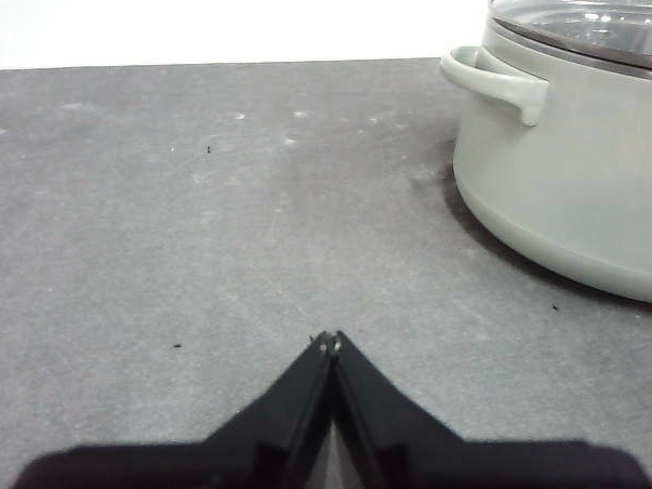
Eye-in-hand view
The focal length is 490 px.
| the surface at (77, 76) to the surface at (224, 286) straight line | 490 mm |
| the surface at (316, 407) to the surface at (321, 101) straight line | 520 mm |
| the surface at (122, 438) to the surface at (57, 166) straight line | 301 mm |
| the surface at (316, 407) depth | 99 mm |
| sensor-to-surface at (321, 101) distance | 578 mm |
